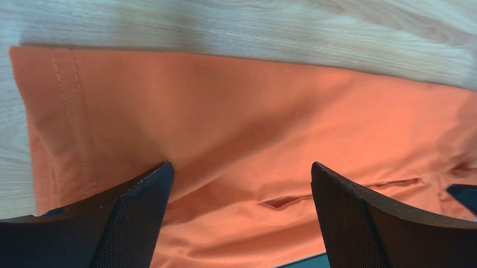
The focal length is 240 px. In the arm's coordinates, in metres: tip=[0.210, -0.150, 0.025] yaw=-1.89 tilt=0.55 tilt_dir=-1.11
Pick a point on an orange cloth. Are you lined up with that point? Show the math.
Orange cloth: pixel (242, 119)
Where the gripper would land: (231, 154)
Offset right in the image ≈ 0.008 m
Offset up in the image ≈ 0.023 m
Image right, in the arm's axes = (cos(yaw), sin(yaw)) = (cos(-1.89), sin(-1.89)) = (-0.314, -0.949)
Image up, in the arm's axes = (-sin(yaw), cos(yaw)) = (0.949, -0.314)
Move = offset right × image right + offset up × image up = 0.008 × (-0.314, -0.949) + 0.023 × (0.949, -0.314) = (0.019, -0.015) m
New position = tip + move = (0.210, -0.150) + (0.019, -0.015) = (0.229, -0.165) m
Length of the move = √(0.019² + (-0.015)²) = 0.024 m
Lined up (within 0.02 m)? 0.024 ≥ 0.02, so no
